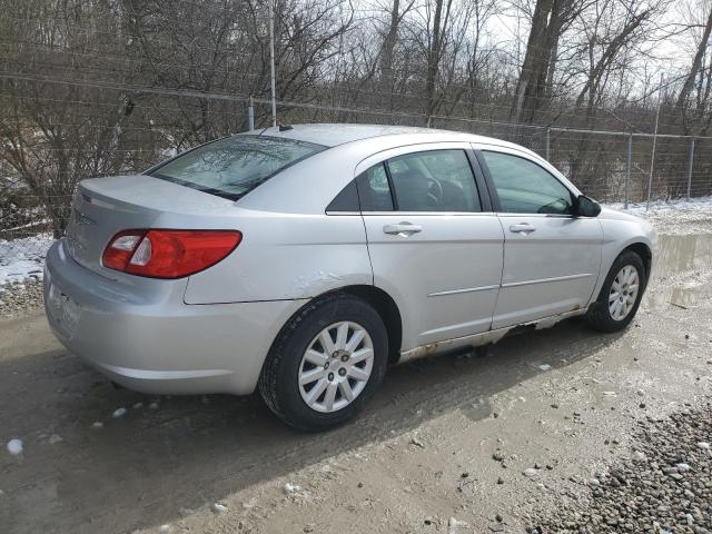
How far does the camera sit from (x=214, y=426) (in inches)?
126

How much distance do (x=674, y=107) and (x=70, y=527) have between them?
16890 millimetres

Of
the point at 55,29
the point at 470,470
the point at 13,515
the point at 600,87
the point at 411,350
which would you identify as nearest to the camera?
the point at 13,515

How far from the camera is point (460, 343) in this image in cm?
378

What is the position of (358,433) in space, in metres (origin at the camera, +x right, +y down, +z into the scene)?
(0.01, 0.89, 3.22)

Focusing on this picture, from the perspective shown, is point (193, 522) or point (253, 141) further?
point (253, 141)

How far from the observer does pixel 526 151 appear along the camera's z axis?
168 inches

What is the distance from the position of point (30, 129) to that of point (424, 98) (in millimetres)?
7125

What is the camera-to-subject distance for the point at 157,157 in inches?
279

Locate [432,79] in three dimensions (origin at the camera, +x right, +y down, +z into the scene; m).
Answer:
(1.47, -3.61, 11.62)

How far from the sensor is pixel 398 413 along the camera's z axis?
345 cm

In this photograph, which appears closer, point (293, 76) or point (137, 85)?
point (137, 85)

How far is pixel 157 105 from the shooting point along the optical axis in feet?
23.2

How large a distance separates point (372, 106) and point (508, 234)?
6.77 meters

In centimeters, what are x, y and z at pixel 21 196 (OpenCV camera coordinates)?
(-353, -75, 638)

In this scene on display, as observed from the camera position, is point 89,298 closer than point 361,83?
Yes

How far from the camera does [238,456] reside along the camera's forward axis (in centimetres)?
295

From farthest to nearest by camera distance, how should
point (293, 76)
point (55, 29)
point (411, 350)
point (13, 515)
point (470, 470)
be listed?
point (293, 76)
point (55, 29)
point (411, 350)
point (470, 470)
point (13, 515)

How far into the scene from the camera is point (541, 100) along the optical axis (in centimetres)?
1348

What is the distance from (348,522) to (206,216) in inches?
57.6

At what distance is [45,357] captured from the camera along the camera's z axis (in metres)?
3.98

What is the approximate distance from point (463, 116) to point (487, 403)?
9.29 metres

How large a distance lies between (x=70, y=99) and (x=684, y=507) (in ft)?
20.9
